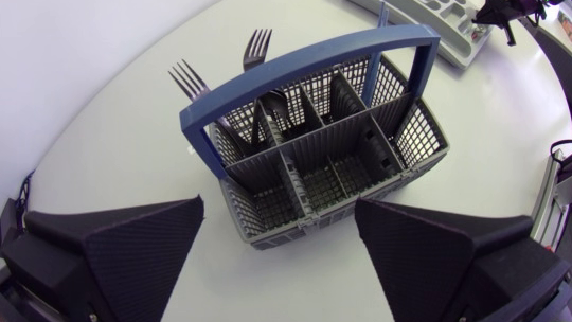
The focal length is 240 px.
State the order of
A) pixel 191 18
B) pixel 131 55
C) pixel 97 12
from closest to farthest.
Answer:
pixel 97 12
pixel 131 55
pixel 191 18

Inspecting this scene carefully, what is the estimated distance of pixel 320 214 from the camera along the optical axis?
203mm

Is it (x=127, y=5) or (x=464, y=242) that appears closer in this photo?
(x=464, y=242)

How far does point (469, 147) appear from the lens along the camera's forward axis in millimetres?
310

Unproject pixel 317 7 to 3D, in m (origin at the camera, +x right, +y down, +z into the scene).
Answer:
(0.076, -0.356, 0.477)

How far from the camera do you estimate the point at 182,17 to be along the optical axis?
530 millimetres

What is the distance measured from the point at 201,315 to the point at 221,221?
0.146 m

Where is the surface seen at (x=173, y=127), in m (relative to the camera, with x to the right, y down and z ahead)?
(-0.205, -0.058, 0.400)

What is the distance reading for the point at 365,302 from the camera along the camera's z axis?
0.260 metres

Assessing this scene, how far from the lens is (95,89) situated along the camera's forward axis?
0.487 meters

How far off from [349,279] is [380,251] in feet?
0.749

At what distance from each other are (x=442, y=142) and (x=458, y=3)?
49.1 cm

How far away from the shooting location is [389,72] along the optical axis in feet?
0.832

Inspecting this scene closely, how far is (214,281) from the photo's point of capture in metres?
0.295

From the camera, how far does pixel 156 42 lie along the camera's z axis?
0.528m

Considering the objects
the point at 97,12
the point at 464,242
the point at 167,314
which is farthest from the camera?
the point at 97,12

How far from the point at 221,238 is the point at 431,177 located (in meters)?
0.313

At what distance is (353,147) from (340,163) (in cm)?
3.2

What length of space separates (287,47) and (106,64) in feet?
1.578

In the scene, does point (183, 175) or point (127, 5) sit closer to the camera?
point (183, 175)

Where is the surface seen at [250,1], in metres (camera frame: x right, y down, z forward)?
(-0.091, -0.415, 0.524)

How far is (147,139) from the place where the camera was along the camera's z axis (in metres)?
0.400
